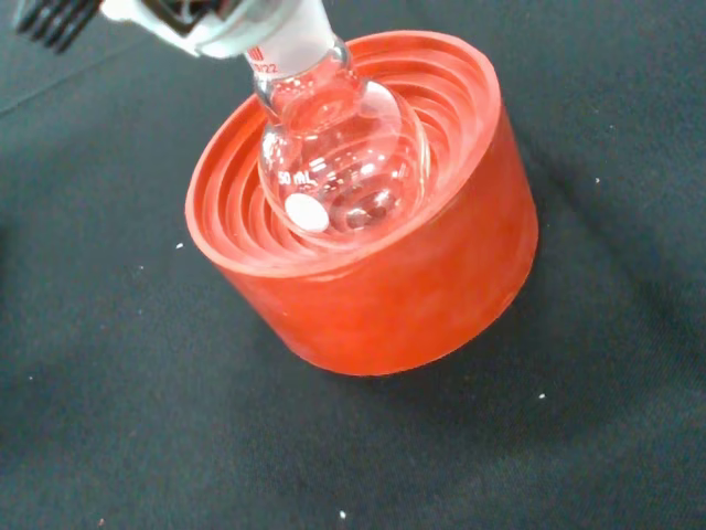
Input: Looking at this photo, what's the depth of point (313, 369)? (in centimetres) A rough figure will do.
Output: Around 21 centimetres.
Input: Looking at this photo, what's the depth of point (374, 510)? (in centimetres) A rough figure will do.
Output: It's about 17 centimetres away.
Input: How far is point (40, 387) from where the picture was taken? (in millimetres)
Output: Depth: 251 millimetres.
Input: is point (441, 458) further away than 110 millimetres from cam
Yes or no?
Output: Yes
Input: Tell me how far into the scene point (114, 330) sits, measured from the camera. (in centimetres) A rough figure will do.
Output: The depth is 25 centimetres.
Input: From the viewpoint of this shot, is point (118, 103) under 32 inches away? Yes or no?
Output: Yes
